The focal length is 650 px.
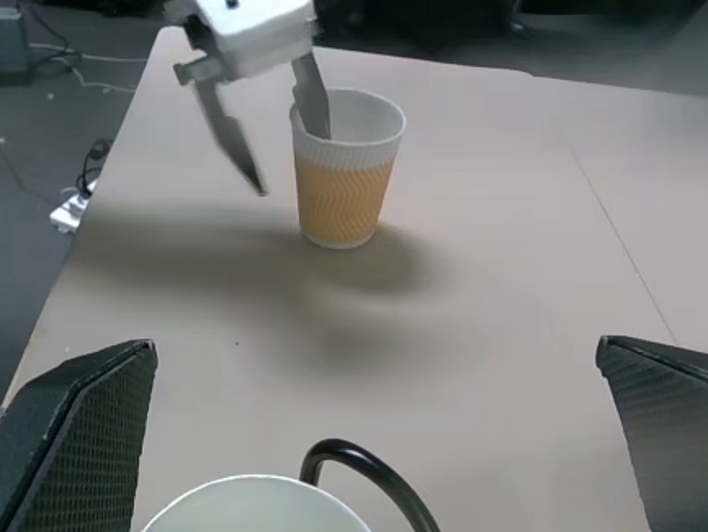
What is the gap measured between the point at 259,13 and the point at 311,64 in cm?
6.8

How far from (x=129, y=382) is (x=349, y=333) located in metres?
0.292

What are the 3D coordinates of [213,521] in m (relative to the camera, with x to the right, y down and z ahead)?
(-0.046, 0.084, 0.205)

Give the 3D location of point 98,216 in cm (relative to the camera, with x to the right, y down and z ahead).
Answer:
(-17.0, -3.3, 42.2)

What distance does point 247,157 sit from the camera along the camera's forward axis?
1.271ft

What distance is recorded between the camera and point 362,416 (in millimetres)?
334

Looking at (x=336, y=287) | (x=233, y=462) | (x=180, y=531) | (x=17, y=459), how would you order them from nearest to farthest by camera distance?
(x=17, y=459) < (x=180, y=531) < (x=233, y=462) < (x=336, y=287)

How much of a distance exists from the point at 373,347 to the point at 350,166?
108 mm

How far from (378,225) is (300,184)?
0.072m

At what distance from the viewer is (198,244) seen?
0.415 m

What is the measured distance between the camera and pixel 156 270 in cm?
39.2

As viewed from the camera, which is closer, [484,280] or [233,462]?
[233,462]

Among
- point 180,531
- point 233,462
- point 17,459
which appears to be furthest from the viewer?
point 233,462

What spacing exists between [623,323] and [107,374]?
15.67 inches

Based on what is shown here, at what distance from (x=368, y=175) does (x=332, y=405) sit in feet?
0.462

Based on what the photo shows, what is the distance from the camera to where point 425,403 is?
34.7 centimetres

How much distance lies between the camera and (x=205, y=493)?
194 millimetres

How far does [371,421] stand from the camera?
332 mm

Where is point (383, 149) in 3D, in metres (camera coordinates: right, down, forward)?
(0.017, -0.068, 0.383)

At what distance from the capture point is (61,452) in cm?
6.6

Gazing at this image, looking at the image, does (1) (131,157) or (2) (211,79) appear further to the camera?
(1) (131,157)

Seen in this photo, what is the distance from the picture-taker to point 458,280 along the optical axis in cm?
42.9

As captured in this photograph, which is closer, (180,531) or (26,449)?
(26,449)
